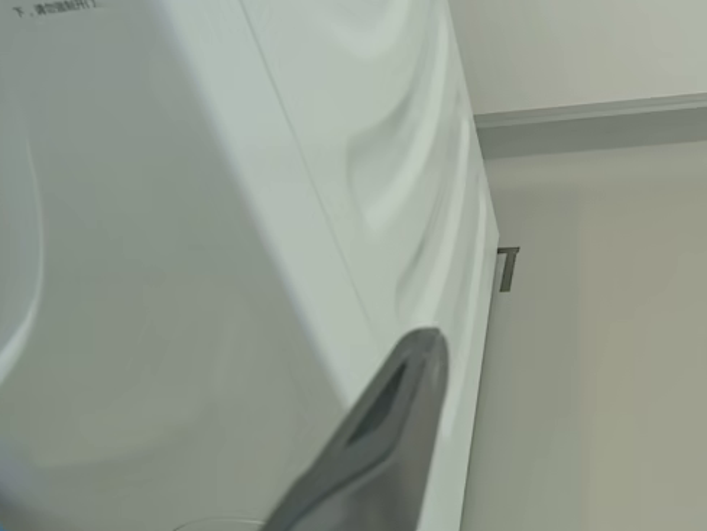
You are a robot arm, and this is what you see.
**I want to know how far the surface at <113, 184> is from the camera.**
About 30.2 cm.

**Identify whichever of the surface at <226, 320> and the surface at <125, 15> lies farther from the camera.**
The surface at <226, 320>.

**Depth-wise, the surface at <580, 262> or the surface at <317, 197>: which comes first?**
The surface at <317, 197>.

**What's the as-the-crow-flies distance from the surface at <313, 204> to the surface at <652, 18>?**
About 66.2 cm.

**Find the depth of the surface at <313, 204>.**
About 34.7 cm.

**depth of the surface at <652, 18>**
About 82.5 cm.

